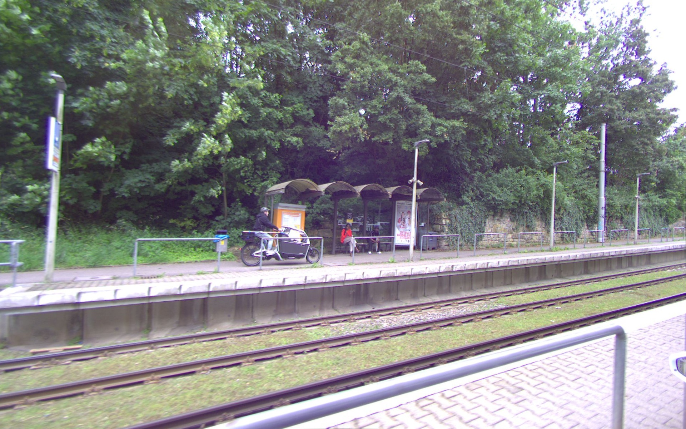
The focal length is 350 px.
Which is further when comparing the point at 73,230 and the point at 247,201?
the point at 247,201

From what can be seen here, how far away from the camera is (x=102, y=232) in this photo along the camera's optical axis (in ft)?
38.9

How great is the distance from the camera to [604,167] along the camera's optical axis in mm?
27179

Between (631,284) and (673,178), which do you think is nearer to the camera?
(631,284)

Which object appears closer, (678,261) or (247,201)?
(247,201)

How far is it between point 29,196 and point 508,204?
67.6 ft

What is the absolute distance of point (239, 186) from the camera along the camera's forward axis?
15.0 meters

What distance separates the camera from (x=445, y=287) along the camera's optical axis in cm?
1287

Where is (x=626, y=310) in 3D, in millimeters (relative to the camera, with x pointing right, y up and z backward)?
(8023, -2556, -10061)

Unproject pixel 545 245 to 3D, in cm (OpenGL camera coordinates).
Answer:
(1077, -144, -1893)

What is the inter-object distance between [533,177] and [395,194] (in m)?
10.1

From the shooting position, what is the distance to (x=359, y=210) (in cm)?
1683

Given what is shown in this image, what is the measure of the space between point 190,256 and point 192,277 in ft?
12.1

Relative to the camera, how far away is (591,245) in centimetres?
1892

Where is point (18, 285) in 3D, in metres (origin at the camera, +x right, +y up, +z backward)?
(-6.51, -1.31, -6.99)

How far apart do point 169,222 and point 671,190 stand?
38.4 metres

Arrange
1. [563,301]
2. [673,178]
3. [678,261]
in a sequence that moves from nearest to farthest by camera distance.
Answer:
[563,301], [678,261], [673,178]

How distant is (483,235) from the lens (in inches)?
723

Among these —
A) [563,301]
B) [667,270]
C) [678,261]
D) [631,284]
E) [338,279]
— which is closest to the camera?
[338,279]

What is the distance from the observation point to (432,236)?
16.8 meters

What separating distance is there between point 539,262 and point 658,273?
5882mm

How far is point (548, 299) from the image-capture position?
437 inches

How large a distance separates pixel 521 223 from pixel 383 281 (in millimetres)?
12440
